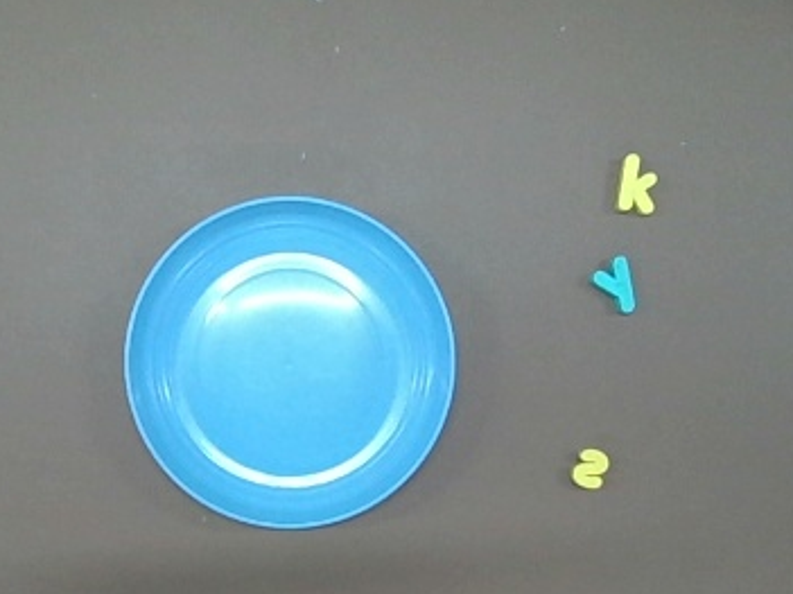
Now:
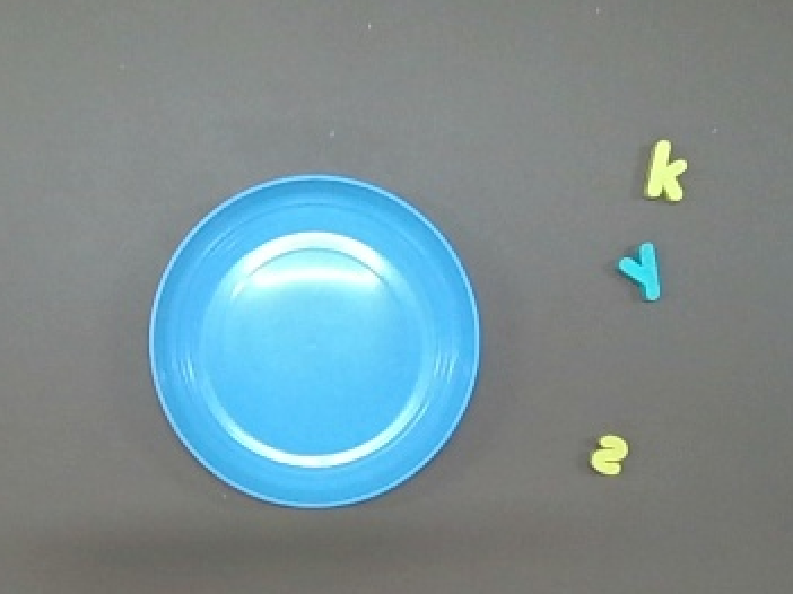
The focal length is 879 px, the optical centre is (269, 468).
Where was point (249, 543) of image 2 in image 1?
[231, 565]
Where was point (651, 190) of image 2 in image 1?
[622, 204]
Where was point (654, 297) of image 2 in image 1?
[629, 309]
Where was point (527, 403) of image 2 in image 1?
[506, 418]
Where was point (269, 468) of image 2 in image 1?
[249, 490]
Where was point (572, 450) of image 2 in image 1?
[553, 465]
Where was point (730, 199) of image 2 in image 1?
[702, 211]
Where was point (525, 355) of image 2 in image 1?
[502, 371]
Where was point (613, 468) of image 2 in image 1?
[594, 482]
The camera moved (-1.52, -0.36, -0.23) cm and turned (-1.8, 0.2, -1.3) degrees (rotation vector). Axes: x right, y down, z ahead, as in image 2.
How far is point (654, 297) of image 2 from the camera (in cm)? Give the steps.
Match in image 1: (629, 309)
Lens distortion: small
Without the rotation = (629, 309) rotated by (1.8, -0.2, 1.3) degrees = (631, 289)
Shift in x = 631 − 654 = -23 px
Pixels from centre = 631 − 269 = 362 px
Depth = (focal length × move right − pixels from centre × move ahead) ÷ shift = (879 × (-1.52) − 362 × (-0.23)) ÷ (-23) = (-1336.08 − (-83.26)) ÷ (-23) = -1252.82 ÷ (-23) = 54.5 cm
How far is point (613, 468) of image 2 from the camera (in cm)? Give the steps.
Match in image 1: (594, 482)
Lens distortion: small
Without the rotation = (594, 482) rotated by (1.8, -0.2, 1.3) degrees = (590, 462)
Shift in x = 590 − 613 = -23 px
Pixels from centre = 590 − 269 = 321 px
Depth = (focal length × move right − pixels from centre × move ahead) ÷ shift = (879 × (-1.52) − 321 × (-0.23)) ÷ (-23) = (-1336.08 − (-73.83)) ÷ (-23) = -1262.25 ÷ (-23) = 54.9 cm
